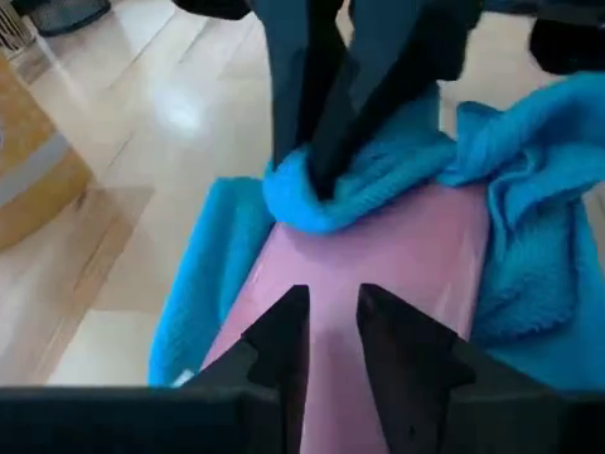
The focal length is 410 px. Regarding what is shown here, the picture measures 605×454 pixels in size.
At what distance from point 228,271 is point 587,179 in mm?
113

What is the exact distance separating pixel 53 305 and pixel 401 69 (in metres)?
0.164

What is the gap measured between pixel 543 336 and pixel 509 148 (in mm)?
56

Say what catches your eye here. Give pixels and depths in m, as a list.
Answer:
- flat pink phone [361, 257]: 0.122 m

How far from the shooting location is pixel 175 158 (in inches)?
8.79

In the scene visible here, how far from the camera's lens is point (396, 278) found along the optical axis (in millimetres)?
116

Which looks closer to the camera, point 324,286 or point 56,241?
point 324,286

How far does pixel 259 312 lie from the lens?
119mm

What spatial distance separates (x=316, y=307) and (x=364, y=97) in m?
0.064

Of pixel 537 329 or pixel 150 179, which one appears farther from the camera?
pixel 150 179

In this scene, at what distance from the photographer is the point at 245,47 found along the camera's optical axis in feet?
0.990

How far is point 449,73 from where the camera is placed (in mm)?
143

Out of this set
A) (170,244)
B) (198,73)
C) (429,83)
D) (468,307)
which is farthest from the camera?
(198,73)

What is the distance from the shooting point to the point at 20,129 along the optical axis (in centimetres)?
18.3

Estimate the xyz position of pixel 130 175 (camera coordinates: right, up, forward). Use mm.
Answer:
(-94, 28, 221)

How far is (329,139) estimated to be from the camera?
0.129 metres

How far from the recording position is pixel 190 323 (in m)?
0.129

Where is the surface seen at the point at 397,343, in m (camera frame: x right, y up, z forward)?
(0.018, -0.022, 0.075)
